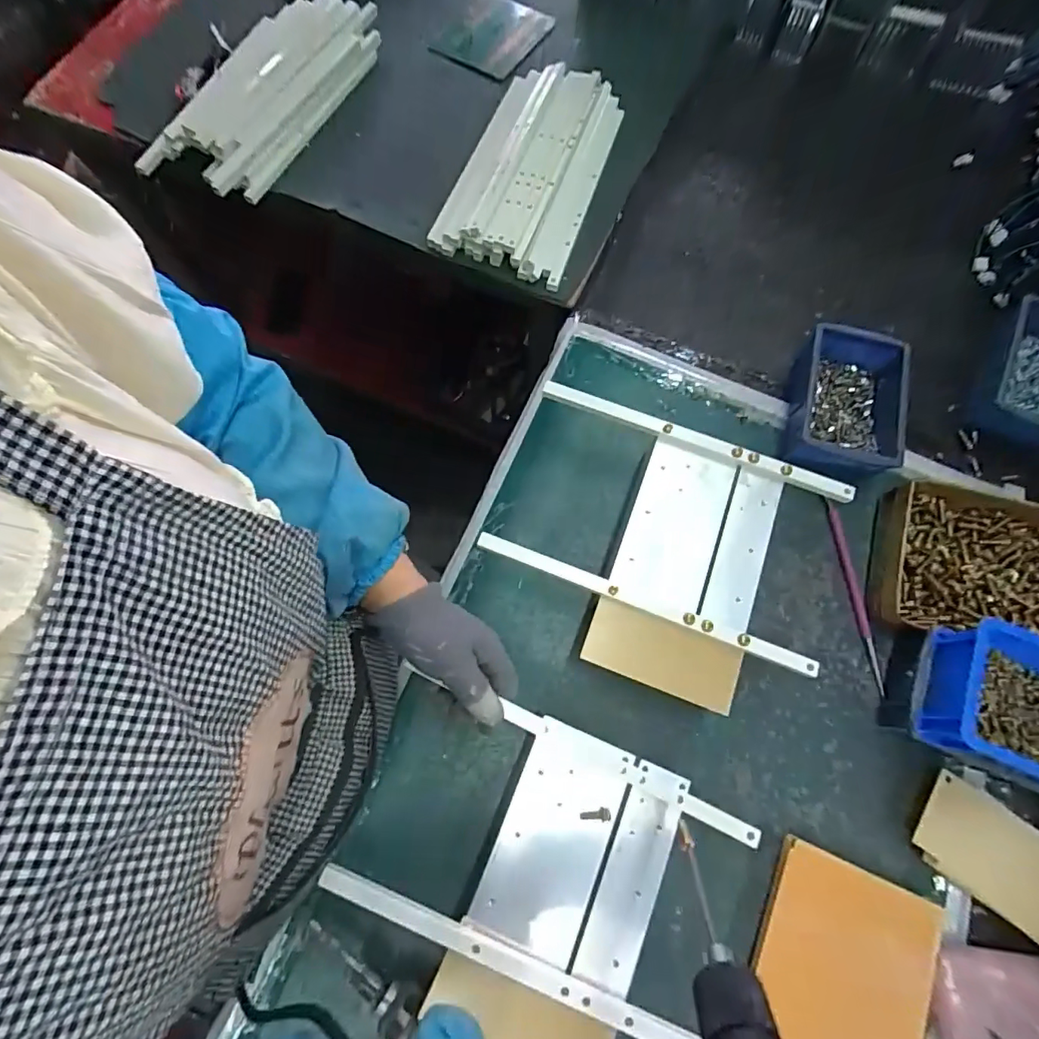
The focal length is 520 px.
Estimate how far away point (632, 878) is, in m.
0.372
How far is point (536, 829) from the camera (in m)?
0.381
